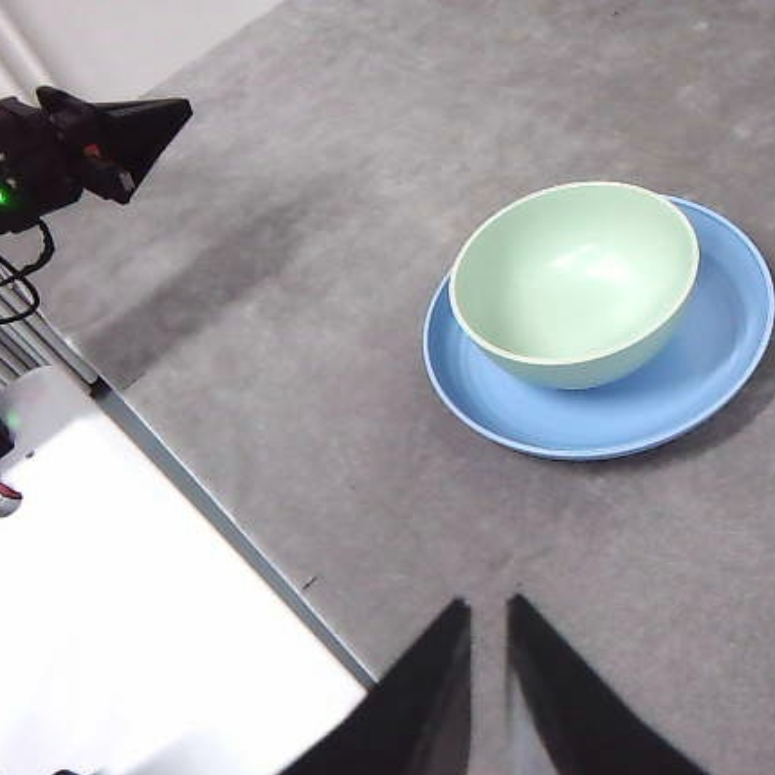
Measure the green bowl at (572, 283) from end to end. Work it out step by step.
Real size ~ 13.4 cm
Edge pixels: (495, 362), (661, 196)
Size in the image = sqrt((661 - 495)**2 + (362 - 196)**2) = 235 px
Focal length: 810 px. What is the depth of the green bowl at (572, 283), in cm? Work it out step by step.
Depth = focal length * real size / size in the image = 810 * 13.4 / 235 = 46.2 cm
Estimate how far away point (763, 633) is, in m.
0.365
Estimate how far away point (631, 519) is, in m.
0.411
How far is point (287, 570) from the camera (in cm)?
43.9
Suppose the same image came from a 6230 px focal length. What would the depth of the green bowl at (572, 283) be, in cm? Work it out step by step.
Depth = focal length * real size / size in the image = 6230 * 13.4 / 235 = 355.2 cm
